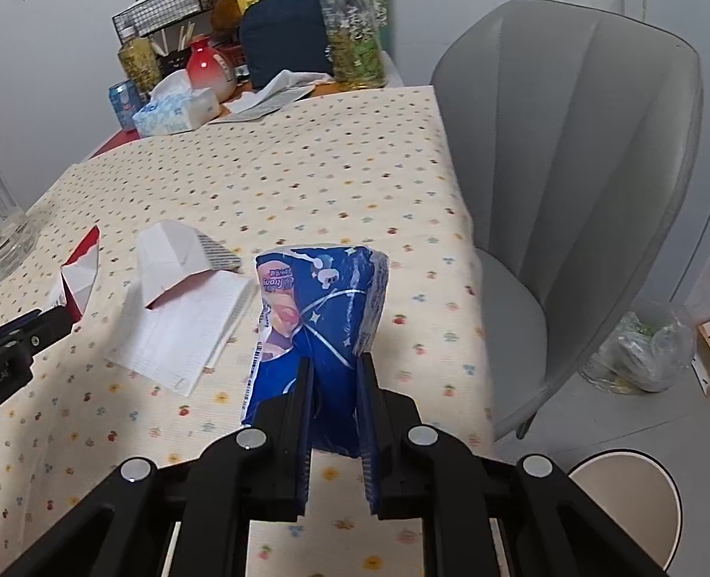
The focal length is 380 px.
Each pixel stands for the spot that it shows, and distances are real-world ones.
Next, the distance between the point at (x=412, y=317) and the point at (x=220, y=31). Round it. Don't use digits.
Ninety-one centimetres
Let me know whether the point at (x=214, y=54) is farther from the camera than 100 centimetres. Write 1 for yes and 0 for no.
0
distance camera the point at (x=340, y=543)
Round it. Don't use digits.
Fourteen centimetres
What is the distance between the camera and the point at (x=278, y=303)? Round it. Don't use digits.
Fourteen centimetres
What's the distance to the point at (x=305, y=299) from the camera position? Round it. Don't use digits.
Thirteen centimetres
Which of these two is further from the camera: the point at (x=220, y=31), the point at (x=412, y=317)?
The point at (x=220, y=31)
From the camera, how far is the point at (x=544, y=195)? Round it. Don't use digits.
Fifty-three centimetres
